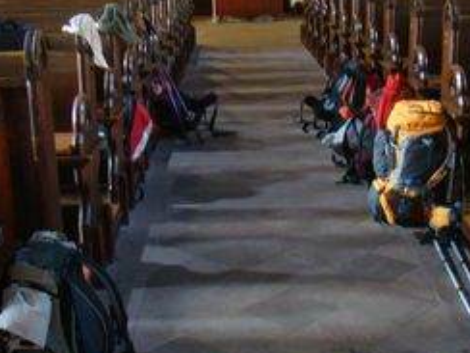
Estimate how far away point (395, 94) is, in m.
4.215
